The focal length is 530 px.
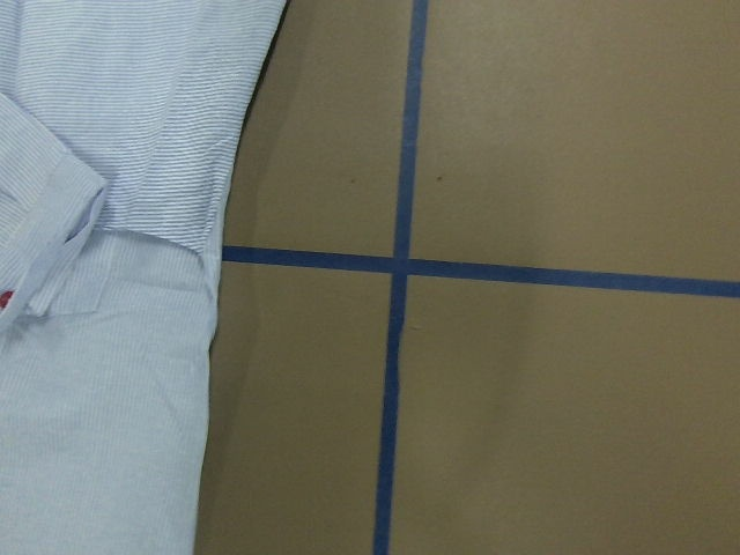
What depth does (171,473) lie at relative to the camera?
12.84 inches

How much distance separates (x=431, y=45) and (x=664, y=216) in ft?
0.590

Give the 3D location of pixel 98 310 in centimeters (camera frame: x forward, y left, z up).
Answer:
(33.5, 17.1, -2.2)

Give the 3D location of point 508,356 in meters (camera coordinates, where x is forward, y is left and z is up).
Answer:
(0.325, -0.083, -0.049)

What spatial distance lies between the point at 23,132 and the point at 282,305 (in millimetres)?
204

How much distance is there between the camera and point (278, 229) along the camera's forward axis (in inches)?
13.29

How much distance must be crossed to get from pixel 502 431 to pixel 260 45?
11.14 inches

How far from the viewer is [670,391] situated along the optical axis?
1.048ft

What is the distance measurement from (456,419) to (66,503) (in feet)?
0.805

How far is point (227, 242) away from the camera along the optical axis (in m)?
0.339

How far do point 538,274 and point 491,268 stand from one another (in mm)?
28

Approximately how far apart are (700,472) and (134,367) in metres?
0.347

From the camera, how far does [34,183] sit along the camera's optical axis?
0.342 m

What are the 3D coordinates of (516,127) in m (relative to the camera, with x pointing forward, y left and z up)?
(0.336, -0.091, 0.093)

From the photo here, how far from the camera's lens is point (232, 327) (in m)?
0.334

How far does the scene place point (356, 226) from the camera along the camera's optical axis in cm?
33.5

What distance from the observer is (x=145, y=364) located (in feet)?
1.090

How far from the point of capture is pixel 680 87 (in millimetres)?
333
